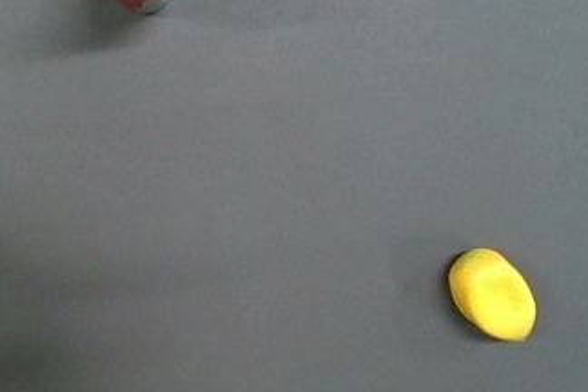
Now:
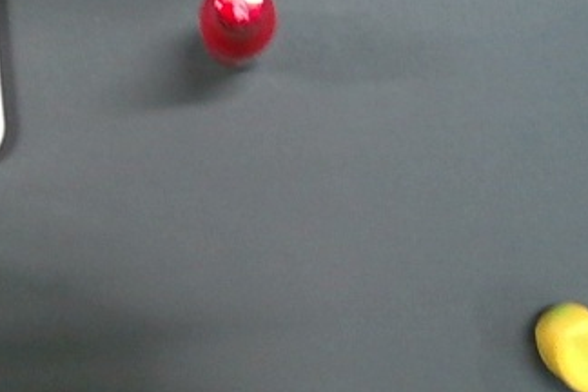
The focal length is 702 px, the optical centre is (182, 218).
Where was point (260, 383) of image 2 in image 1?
[176, 340]
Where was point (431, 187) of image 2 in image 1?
[343, 134]
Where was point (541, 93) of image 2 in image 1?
[449, 37]
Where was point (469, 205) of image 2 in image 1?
[381, 152]
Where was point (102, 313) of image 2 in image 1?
[9, 271]
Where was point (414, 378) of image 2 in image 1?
[331, 328]
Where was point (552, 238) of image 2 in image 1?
[463, 183]
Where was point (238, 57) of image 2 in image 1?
out of view
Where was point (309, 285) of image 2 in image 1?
[223, 237]
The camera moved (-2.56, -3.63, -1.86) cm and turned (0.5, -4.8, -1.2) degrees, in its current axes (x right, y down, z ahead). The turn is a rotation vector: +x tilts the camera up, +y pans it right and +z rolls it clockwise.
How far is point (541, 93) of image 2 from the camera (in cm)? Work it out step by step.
Same point in image 1: (449, 37)
Lens distortion: small
Corrected for the turn = (449, 37) rotated by (-0.5, 4.8, 1.2) degrees = (522, 43)
Shift in y = 43 - 93 = -50 px
Pixels from centre = 43 - 218 = -175 px
Depth = (focal length * move down - pixels from centre * move ahead) / shift = (702 * (-3.63) - (-175) * (-1.86)) / (-50) = (-2548.26 - 325.5) / (-50) = -2873.76 / (-50) = 57.5 cm
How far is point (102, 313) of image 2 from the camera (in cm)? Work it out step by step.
Same point in image 1: (9, 271)
Lens distortion: small
Corrected for the turn = (9, 271) rotated by (-0.5, 4.8, 1.2) degrees = (69, 273)
Shift in y = 273 - 313 = -40 px
Pixels from centre = 273 - 218 = 55 px
Depth = (focal length * move down - pixels from centre * move ahead) / shift = (702 * (-3.63) - 55 * (-1.86)) / (-40) = (-2548.26 - (-102.3)) / (-40) = -2445.96 / (-40) = 61.1 cm
